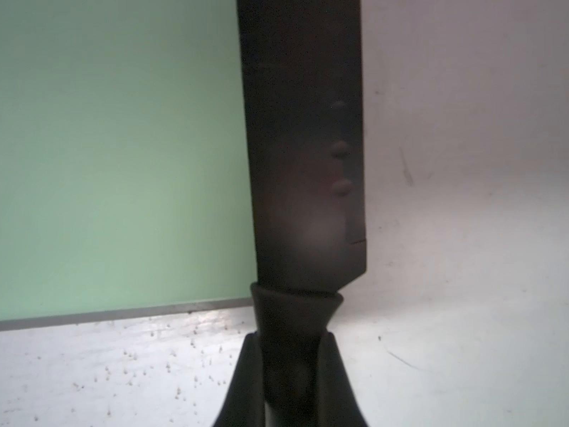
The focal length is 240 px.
Operator: camera to the point at column 171, row 400 distance pls
Robot: 5.0 in
Operator: Judging from the image, how far is the point at column 27, row 160 from the point at column 24, row 148?
Robot: 0.2 in
Operator: Is the point at column 556, row 365 nearer than 4 in to the camera or not?
Robot: no
Operator: Along the viewing direction, how far away is the point at column 396, row 343?
Robot: 5.0 in
